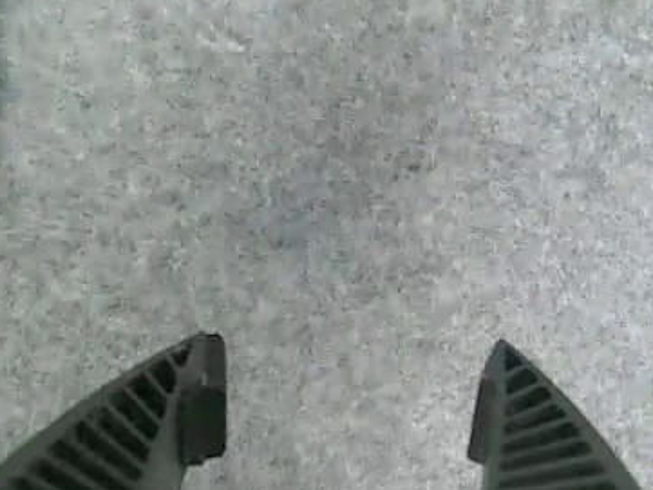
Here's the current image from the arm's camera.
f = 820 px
Point [13, 22] from point [366, 228], distance? Answer in metres. Round it. Leave out the unit.
0.13
Checking: how far is point [353, 306] from my camera right now? Answer in metres. Round it. Leave out the unit.
0.27
How far does the camera sit from point [38, 404]? Answer in metres. Round it. Leave out the unit.
0.24
From where this photo was taken, how far away is point [44, 80]? Answer in metres. Round it. Leave out the unit.
0.25
How far apart, point to point, are point [44, 80] and point [353, 306]? Answer in metres. Round it. Leave out the unit.
0.12
Determine the distance from point [38, 404] to point [24, 214]. Answer in metres. Round it. Leave out the unit.
0.06
What is the distance between the camera and point [366, 228]? Answer in metres. Round it. Leave out the unit.
0.27
